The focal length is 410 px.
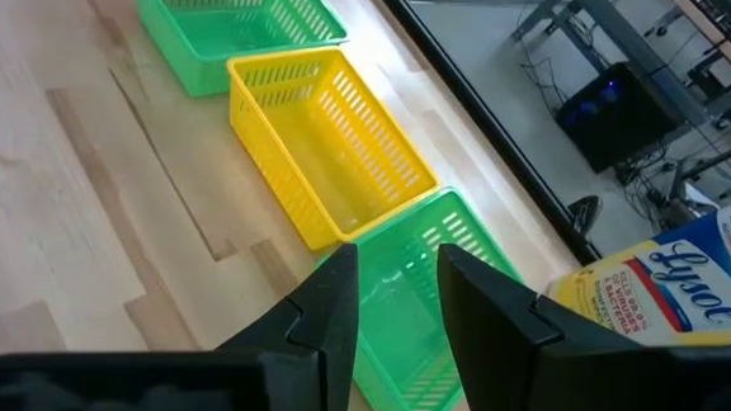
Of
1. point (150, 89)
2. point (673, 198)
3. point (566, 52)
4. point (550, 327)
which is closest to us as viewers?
point (550, 327)

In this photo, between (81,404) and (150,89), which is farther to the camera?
(150,89)

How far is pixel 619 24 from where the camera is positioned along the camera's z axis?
7.857 feet

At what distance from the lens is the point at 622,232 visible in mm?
2345

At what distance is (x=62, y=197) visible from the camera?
246 millimetres

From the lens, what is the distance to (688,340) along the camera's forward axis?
0.30m

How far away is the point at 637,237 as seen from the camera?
94.29 inches

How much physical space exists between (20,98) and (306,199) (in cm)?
19.2

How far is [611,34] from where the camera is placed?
2.46 meters

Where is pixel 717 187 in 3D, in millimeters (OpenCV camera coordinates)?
(2657, -138, 3049)

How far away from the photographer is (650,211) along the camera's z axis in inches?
103.81

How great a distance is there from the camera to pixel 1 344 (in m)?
0.20

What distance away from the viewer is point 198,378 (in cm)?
3.5

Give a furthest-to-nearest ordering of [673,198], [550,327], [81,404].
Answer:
[673,198]
[550,327]
[81,404]

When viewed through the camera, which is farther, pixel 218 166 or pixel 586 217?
pixel 586 217

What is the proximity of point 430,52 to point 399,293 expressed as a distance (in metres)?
0.33

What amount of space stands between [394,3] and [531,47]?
9.431 ft

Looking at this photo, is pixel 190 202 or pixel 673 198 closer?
pixel 190 202

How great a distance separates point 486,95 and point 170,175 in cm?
231.0

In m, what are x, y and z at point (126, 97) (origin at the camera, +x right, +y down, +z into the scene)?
(-0.173, -0.079, 0.297)

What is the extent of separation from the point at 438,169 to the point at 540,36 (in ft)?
10.74

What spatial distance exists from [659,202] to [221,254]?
10.377 feet

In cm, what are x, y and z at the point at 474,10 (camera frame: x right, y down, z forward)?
(76.5, -137.2, 285.0)
